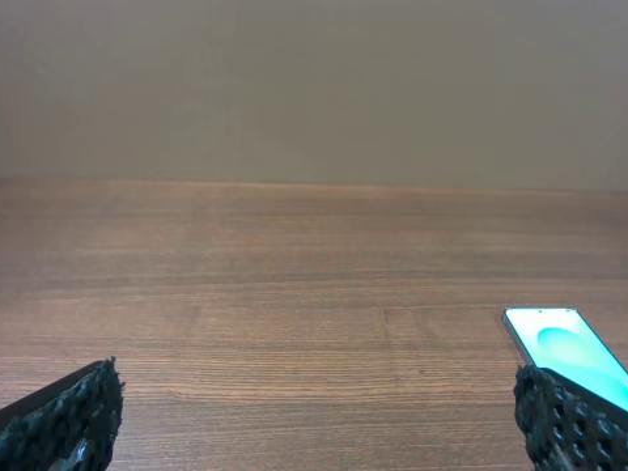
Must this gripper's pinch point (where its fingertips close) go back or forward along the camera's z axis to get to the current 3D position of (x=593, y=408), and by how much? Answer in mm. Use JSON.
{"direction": "back", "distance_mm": 23}

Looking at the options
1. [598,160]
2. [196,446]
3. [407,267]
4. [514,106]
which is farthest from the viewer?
[598,160]

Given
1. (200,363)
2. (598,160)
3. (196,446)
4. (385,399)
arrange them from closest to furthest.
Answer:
(196,446), (385,399), (200,363), (598,160)

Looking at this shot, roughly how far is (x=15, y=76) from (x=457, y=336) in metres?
0.62

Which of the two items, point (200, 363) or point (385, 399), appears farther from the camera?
point (200, 363)

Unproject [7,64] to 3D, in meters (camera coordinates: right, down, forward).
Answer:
(-0.393, -0.219, 0.552)

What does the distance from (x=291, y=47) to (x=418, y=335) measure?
1.282ft

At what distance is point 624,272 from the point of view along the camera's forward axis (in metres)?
0.45

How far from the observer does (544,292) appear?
41.4 centimetres

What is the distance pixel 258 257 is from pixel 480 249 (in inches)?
9.94

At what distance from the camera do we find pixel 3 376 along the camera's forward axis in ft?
1.02

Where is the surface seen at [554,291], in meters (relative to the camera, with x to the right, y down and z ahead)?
(0.241, 0.056, 0.415)

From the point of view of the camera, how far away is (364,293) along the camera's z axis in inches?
15.98

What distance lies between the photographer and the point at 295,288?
410mm

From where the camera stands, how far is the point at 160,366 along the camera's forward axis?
0.32m

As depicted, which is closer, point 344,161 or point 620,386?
point 620,386

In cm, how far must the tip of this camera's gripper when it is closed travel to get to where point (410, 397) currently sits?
23.2

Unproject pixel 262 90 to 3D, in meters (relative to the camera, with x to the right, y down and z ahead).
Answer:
(-0.068, -0.193, 0.568)

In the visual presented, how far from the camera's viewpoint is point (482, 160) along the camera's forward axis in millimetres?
618

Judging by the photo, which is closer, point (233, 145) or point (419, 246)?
point (419, 246)

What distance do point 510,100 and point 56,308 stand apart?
59.1cm

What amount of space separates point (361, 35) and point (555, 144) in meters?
0.32

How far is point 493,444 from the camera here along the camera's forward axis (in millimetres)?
270

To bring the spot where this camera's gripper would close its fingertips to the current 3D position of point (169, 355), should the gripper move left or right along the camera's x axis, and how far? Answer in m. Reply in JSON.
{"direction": "left", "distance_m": 0.115}

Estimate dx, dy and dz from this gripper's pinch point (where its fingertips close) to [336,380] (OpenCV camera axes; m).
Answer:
(0.015, 0.074, 0.220)

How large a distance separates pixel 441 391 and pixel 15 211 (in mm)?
540

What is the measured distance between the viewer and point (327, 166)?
62.2cm
